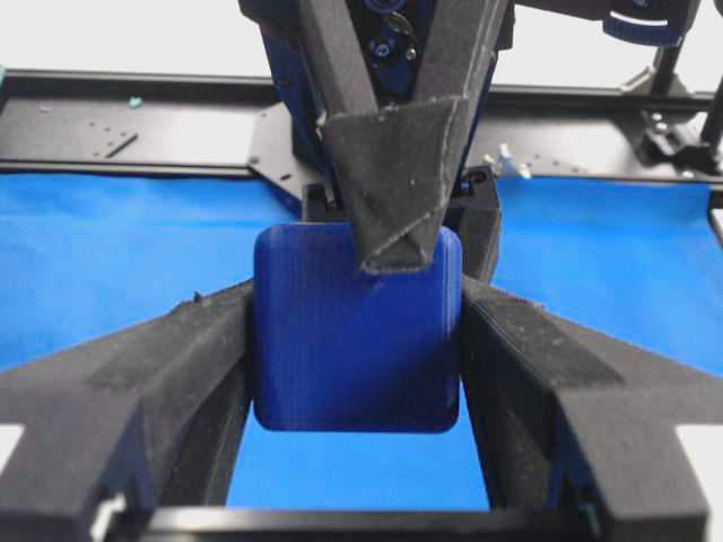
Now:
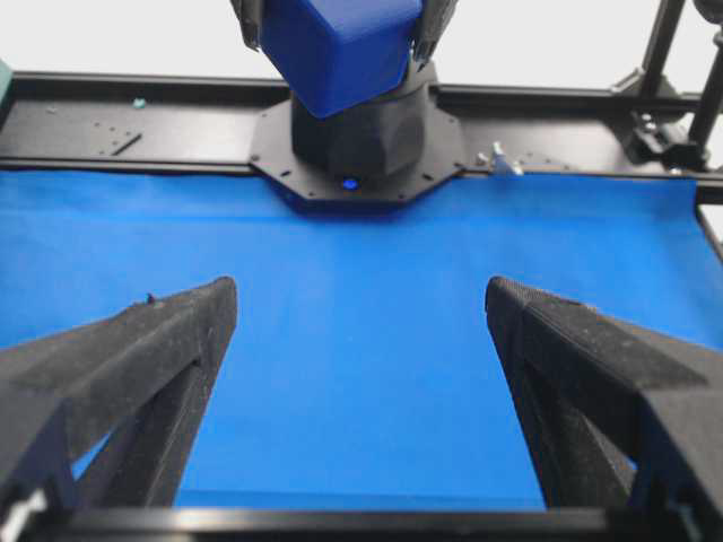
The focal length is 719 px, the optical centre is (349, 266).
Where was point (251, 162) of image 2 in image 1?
[250, 164]
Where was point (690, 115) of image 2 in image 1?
[703, 115]
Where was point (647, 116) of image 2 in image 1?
[658, 116]
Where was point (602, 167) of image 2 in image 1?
[612, 170]
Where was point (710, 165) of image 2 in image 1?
[721, 167]
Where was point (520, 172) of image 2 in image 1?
[528, 175]
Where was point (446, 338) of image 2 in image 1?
hidden
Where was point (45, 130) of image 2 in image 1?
[39, 130]
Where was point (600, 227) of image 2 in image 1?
[610, 233]
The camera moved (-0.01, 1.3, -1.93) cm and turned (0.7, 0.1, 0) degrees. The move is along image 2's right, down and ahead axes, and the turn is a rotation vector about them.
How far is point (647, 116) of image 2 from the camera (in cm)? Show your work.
Same point in image 1: (658, 116)
Lens distortion: small
Without the rotation = (658, 116) rotated by (-0.7, -0.1, 0) degrees = (656, 125)
Parallax in x = 656 - 647 = 9 px, too small to triangulate
Estimated depth ≈ 77.2 cm
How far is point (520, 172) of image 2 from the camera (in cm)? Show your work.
Same point in image 1: (528, 175)
Lens distortion: small
Without the rotation = (528, 175) rotated by (-0.7, -0.1, 0) degrees = (526, 184)
Parallax in y = 184 - 172 = 12 px
Pixels from centre = 184 - 266 = -82 px
Depth = (focal length · move down - pixels from centre · move ahead) / parallax = (719 · 1.3 - (-82) · (-1.93)) / 12 = (934.7 - 158.26) / 12 = 776.44 / 12 = 64.7 cm
